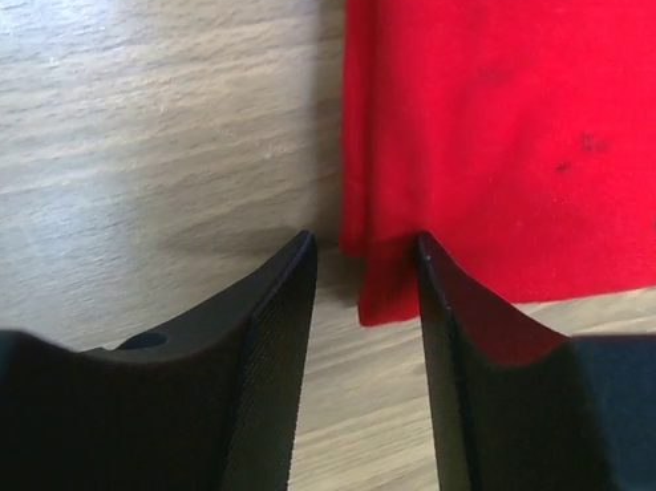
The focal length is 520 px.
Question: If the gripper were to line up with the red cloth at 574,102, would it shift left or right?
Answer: right

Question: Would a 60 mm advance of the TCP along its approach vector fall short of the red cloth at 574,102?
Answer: no

